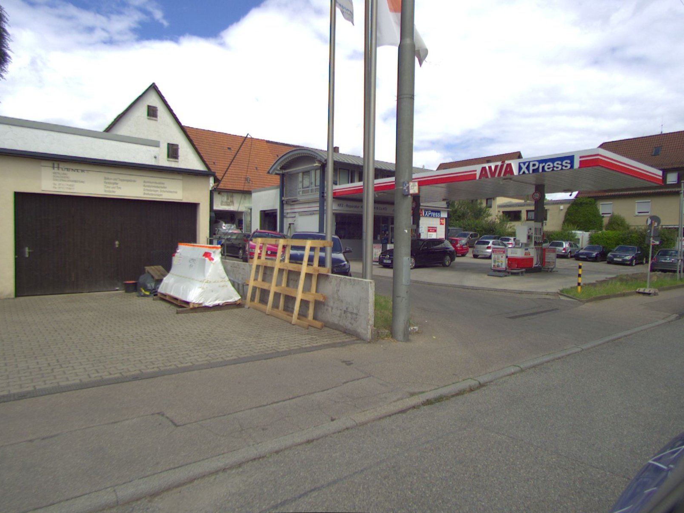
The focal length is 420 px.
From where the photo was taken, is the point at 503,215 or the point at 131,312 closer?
the point at 131,312

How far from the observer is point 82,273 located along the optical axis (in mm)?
10851

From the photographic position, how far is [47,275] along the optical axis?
10.3m

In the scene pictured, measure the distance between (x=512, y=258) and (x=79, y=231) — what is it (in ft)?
53.7

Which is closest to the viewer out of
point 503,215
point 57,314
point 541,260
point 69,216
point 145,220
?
point 57,314

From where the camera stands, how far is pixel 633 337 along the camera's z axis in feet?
26.5

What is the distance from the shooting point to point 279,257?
862cm

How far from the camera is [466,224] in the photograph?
160ft

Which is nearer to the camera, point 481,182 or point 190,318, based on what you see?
point 190,318

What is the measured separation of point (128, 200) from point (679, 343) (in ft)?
41.8

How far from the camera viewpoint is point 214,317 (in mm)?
8116

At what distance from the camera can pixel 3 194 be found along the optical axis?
954 cm

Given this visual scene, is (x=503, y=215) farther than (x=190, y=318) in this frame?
Yes

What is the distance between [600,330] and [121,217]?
38.5 feet

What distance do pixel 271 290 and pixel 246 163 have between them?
35359 millimetres

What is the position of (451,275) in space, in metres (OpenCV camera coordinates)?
(4.40, 0.76, 17.38)

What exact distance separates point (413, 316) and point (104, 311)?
20.1 ft

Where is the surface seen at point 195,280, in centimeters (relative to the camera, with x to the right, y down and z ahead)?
(-312, 48, 887)

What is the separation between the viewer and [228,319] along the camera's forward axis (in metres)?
8.03

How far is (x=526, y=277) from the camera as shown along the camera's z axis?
17.0 m

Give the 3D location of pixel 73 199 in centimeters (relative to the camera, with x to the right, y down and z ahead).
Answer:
(-697, -141, 1067)

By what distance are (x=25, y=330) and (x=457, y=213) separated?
158 feet

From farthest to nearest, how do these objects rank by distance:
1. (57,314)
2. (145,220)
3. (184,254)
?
(145,220), (184,254), (57,314)
